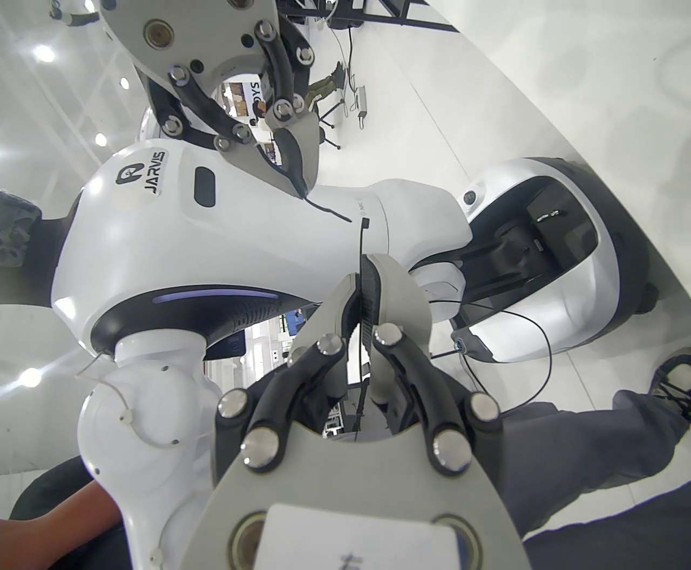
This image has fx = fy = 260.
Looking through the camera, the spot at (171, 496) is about twenty-one centimetres away.
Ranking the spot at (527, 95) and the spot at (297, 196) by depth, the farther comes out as the spot at (527, 95).
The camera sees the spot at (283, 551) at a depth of four centimetres.
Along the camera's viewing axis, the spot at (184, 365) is twenty-eight centimetres out.
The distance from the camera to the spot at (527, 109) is one hundred one centimetres.
